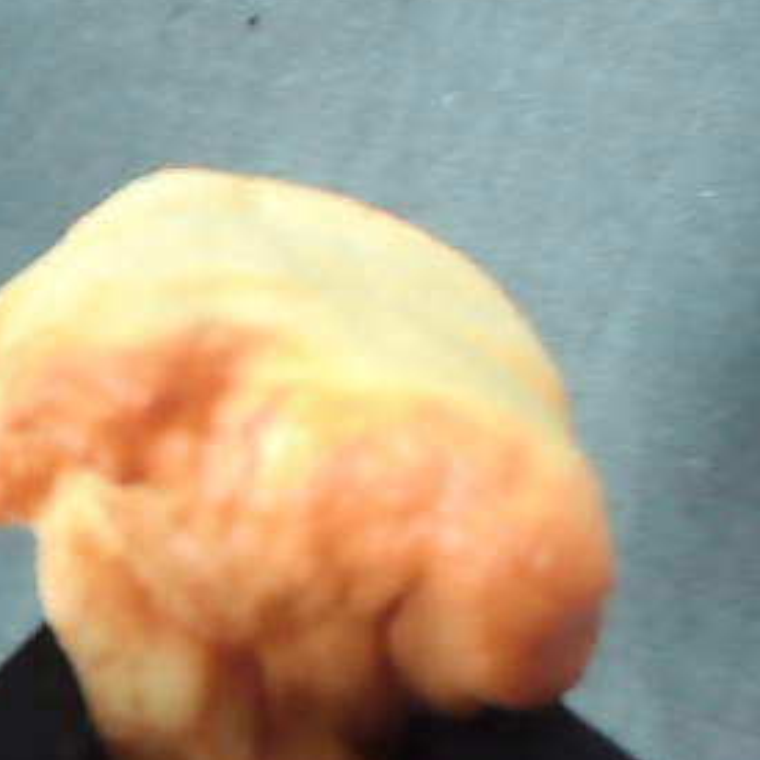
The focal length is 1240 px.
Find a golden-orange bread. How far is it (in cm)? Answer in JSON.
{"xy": [272, 421], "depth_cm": 7.8}
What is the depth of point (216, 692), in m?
0.08
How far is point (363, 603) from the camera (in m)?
0.08
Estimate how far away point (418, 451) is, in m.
0.08
